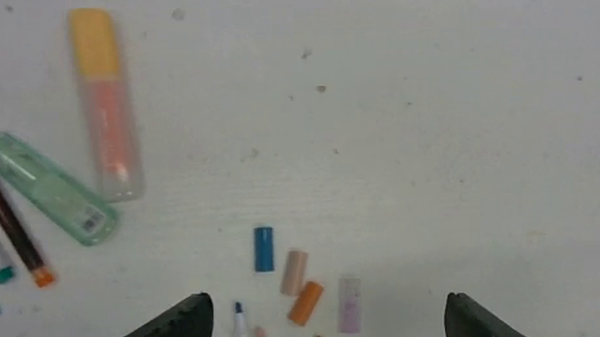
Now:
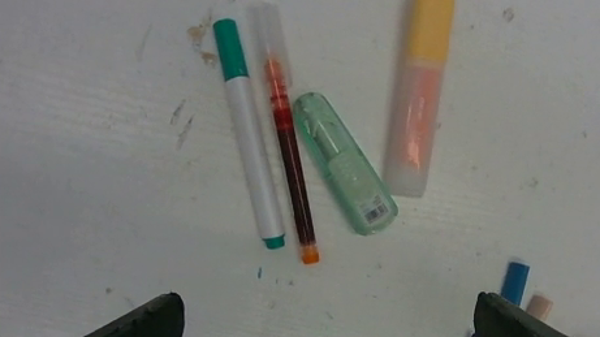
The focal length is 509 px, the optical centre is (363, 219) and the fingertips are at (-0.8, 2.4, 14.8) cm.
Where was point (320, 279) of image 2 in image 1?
[64, 296]
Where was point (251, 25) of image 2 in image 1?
out of view
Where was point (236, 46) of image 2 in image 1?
out of view
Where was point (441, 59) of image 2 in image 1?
[115, 70]
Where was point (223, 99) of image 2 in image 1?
out of view
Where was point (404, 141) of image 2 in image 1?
[99, 151]
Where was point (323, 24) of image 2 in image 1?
out of view
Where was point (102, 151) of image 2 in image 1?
out of view
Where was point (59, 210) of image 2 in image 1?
out of view
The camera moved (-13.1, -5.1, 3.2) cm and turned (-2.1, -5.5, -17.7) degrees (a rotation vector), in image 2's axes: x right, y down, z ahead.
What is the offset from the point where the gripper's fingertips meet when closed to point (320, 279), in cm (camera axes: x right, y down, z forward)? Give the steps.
In image 1: (64, 296)
Lens distortion: small
Corrected for the turn = (64, 296) rotated by (2.1, 5.5, 17.7) degrees = (120, 192)
Parallax in x = 120 - 320 = -200 px
Pixels from centre = 120 - 363 = -243 px
Depth = (focal length * move right - pixels from centre * move ahead) / parallax = (509 * (-13.1) - (-243) * 3.2) / (-200) = (-6667.9 - (-777.6)) / (-200) = -5890.3 / (-200) = 29.5 cm
Right of the camera = (x - centre x) * depth / focal length = (320 - 363) * 29.5 / 509 = -2.5 cm
Down from the camera = (y - centre y) * depth / focal length = (279 - 219) * 29.5 / 509 = 3.5 cm
Offset = (right, down, depth) - fingertips = (-2.5, 3.5, 29.5) - (-0.8, 2.4, 14.8) = (-1.7, 1.1, 14.7) cm
Would closing now pinch that exact spot? no
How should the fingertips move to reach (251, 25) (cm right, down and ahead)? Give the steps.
In image 1: out of view, so can't triangulate
Estimated depth ≈ 27.1 cm
Right of the camera = (x - centre x) * depth / focal length = (251 - 363) * 27.1 / 509 = -6.0 cm
Down from the camera = (y - centre y) * depth / focal length = (25 - 219) * 27.1 / 509 = -10.3 cm
Offset = (right, down, depth) - fingertips = (-6.0, -10.3, 27.1) - (-0.8, 2.4, 14.8) = (-5.2, -12.7, 12.3) cm
Would closing now pinch that exact spot? no
